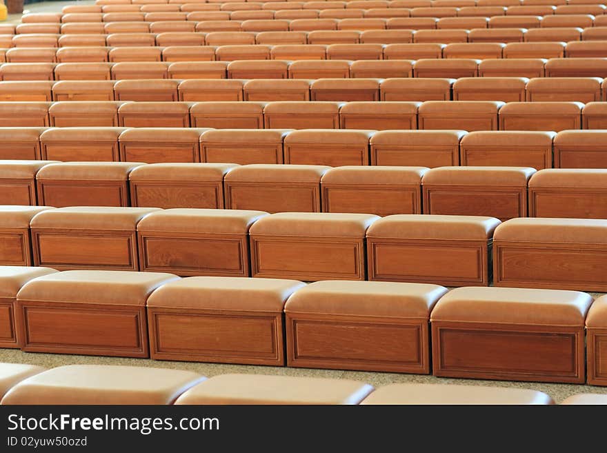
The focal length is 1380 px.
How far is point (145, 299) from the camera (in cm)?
500.5
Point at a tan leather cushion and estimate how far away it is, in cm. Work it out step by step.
Pixel: (274, 391)
Edges: (178, 398), (372, 389)
Size in pixels = √((372 - 178)² + (398 - 389)²) = 194 px
Real size ≈ 57.5 cm
Distance = focal length · real size / size in pixels = 1380 · 57.5 / 194 = 409.0 cm
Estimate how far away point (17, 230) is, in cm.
587.3
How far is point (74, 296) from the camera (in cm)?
508.0
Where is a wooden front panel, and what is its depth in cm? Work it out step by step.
Pixel: (508, 351)
Edges: (433, 347), (583, 357)
Size in pixels = √((583 - 433)² + (357 - 347)²) = 150 px
Real size ≈ 50.7 cm
Distance = focal length · real size / size in pixels = 1380 · 50.7 / 150 = 466.4 cm
